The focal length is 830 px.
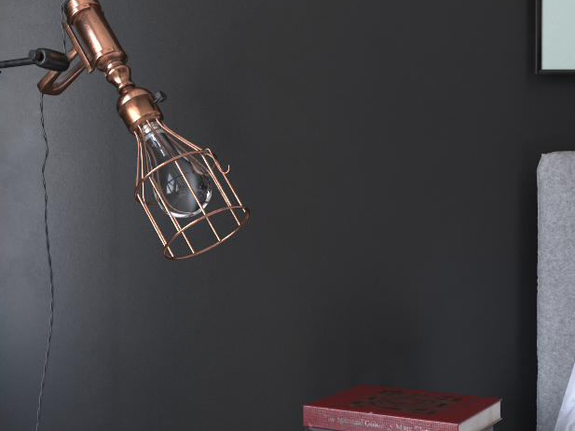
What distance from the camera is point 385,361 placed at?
2.33 meters

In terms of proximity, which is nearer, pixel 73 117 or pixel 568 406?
pixel 568 406

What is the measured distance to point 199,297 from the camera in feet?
7.71

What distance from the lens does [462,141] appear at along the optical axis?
2330 mm

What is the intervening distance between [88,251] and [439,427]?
121 centimetres

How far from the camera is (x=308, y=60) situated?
7.72 ft

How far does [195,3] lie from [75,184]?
2.02 feet

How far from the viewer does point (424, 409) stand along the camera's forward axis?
168 centimetres

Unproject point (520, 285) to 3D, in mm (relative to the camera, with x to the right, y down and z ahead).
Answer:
(661, 198, 2315)

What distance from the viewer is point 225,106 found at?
92.9 inches

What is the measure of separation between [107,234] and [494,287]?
3.63 ft

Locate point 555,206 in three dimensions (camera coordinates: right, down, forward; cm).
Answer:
(71, -2, 217)

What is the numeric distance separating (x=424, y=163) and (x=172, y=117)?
723 mm

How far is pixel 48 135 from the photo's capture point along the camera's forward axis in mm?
2378

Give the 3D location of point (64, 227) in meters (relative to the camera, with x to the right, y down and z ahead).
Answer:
(-0.63, 0.04, 2.37)

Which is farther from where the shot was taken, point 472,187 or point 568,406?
point 472,187

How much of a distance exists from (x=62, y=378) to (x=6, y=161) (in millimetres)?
637

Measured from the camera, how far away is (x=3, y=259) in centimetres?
238

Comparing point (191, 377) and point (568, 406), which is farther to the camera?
point (191, 377)

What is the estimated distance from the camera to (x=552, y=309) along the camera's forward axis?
216 cm

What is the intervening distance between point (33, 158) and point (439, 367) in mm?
1295
